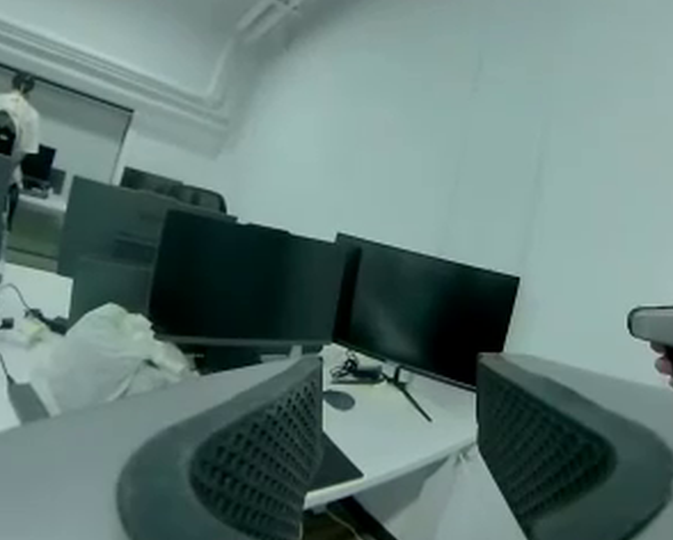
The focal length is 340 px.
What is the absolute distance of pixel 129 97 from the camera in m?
2.893

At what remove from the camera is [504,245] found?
1.012m

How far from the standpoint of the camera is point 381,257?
1.141 meters

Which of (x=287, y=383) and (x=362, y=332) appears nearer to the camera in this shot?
(x=287, y=383)

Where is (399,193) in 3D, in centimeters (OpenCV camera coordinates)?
(26.6, -32.4, 143.0)

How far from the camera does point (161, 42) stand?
2.706m

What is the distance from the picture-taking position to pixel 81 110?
286.8cm

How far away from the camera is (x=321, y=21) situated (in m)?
2.379

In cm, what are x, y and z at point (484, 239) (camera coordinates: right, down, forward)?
(48.7, -9.0, 107.6)

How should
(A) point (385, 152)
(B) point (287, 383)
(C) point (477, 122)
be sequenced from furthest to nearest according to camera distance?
(A) point (385, 152) > (C) point (477, 122) > (B) point (287, 383)

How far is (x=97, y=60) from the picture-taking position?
2.394 meters

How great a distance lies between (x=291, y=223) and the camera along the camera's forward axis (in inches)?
86.08

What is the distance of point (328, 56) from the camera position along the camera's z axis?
7.084 ft

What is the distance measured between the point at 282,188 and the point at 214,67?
5.956 ft

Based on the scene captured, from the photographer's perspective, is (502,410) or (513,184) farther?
(513,184)

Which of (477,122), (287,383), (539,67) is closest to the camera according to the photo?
(287,383)

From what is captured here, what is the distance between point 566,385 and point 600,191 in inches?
39.01

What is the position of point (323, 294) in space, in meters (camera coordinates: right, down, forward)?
(-0.039, 0.075, 1.091)

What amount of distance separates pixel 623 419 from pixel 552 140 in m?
1.112

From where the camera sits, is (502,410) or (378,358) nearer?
(502,410)

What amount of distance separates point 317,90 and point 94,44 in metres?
2.184

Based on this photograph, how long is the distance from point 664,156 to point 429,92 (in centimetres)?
99.6

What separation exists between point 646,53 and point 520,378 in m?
1.175
